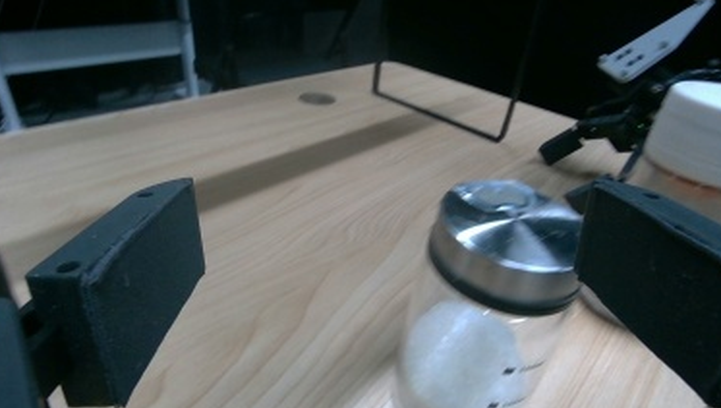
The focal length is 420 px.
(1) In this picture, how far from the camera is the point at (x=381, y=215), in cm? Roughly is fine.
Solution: Approximately 38 centimetres
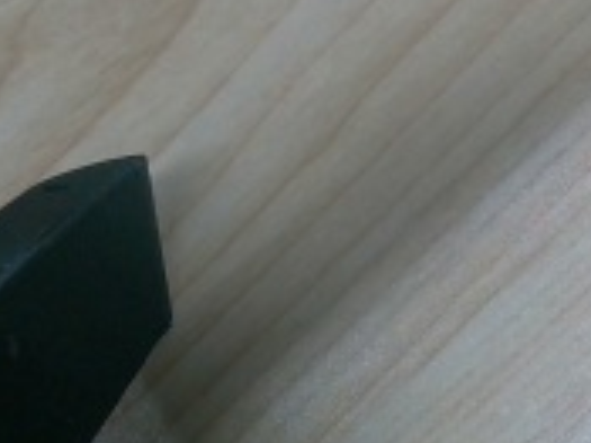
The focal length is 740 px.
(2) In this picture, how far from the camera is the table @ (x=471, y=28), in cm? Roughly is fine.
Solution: Approximately 11 centimetres
